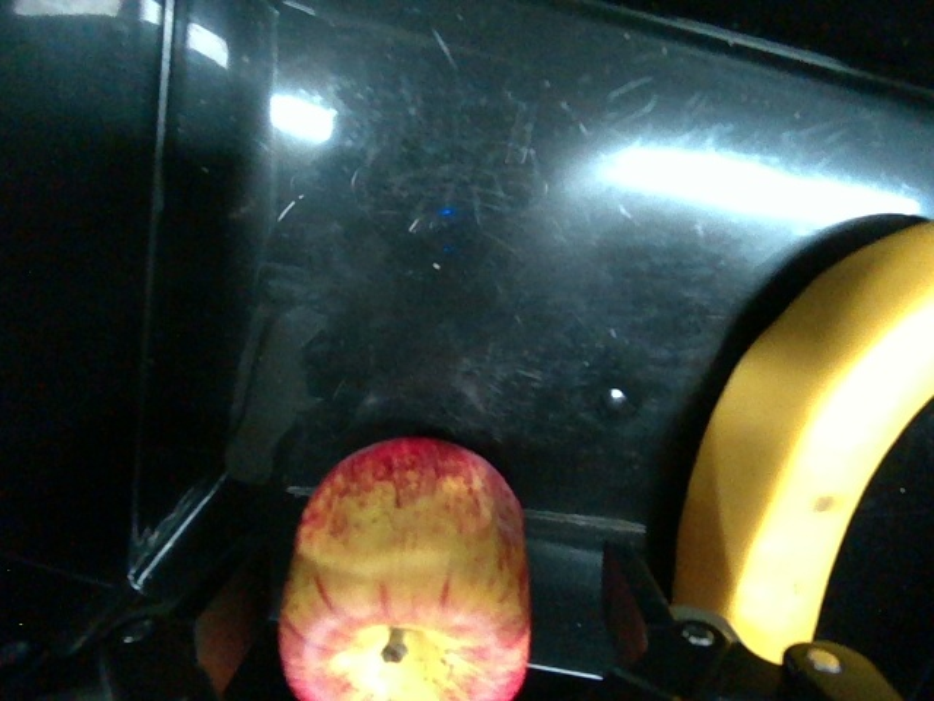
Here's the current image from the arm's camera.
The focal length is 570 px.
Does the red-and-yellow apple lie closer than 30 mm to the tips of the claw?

no

